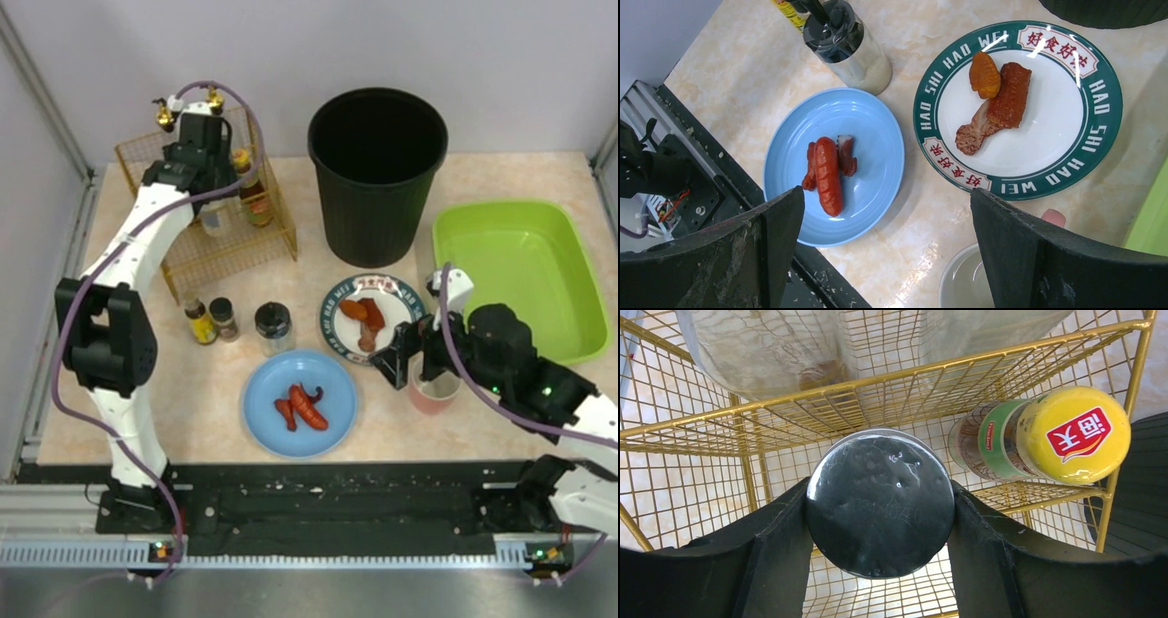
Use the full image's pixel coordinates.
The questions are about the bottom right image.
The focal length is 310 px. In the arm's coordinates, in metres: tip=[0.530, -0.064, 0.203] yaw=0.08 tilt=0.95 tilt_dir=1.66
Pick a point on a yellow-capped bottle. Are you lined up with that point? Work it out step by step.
Yellow-capped bottle: at (1069, 438)
Where the gripper would land if lowered straight down: (878, 488)
Error right in the picture ≈ 0.062 m
Error up in the picture ≈ 0.018 m
Picture right, in the arm's axes = (cos(yaw), sin(yaw)) = (cos(0.08), sin(0.08)) = (0.997, 0.080)
Picture up, in the arm's axes = (-sin(yaw), cos(yaw)) = (-0.080, 0.997)
Move = error right × picture right + error up × picture up = 0.062 × (0.997, 0.080) + 0.018 × (-0.080, 0.997) = (0.060, 0.023) m
New position = tip + move = (0.530, -0.064) + (0.060, 0.023) = (0.590, -0.041) m
Length of the move = √(0.060² + 0.023²) = 0.064 m
Lined up (within 0.02 m)? 0.064 ≥ 0.02, so no
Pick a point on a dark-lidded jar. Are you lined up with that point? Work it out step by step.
Dark-lidded jar: at (878, 469)
Where the gripper would land if lowered straight down: (878, 488)
Error right in the picture ≈ 0.000 m
Error up in the picture ≈ 0.008 m
Picture right, in the arm's axes = (cos(yaw), sin(yaw)) = (cos(0.08), sin(0.08)) = (0.997, 0.080)
Picture up, in the arm's axes = (-sin(yaw), cos(yaw)) = (-0.080, 0.997)
Move = error right × picture right + error up × picture up = 0.000 × (0.997, 0.080) + 0.008 × (-0.080, 0.997) = (-0.001, 0.008) m
New position = tip + move = (0.530, -0.064) + (-0.001, 0.008) = (0.529, -0.056) m
Length of the move = √((-0.001)² + 0.008²) = 0.008 m
Lined up (within 0.02 m)? 0.008 < 0.02, so yes
